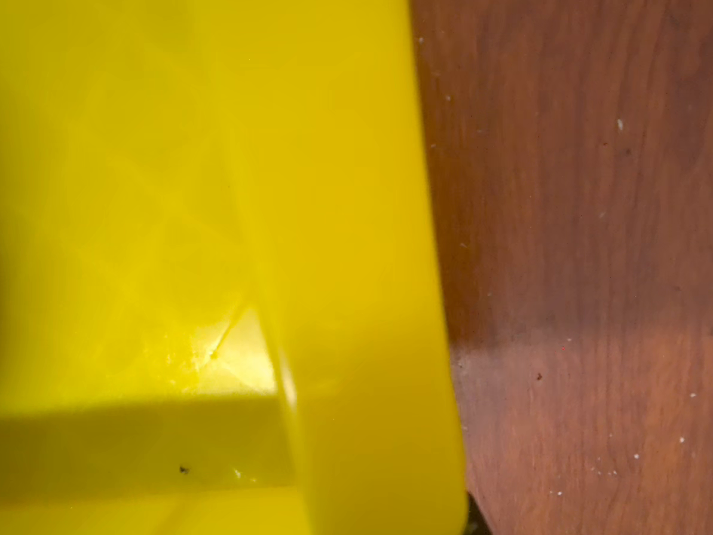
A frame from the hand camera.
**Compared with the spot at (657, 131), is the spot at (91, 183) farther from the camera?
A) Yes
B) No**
A

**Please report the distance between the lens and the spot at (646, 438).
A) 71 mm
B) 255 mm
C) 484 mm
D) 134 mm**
D

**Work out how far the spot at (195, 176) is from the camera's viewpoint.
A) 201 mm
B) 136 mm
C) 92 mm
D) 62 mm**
B

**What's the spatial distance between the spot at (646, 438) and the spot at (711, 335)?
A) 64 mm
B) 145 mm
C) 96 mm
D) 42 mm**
D

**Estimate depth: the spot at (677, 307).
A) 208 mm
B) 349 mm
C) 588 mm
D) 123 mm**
D

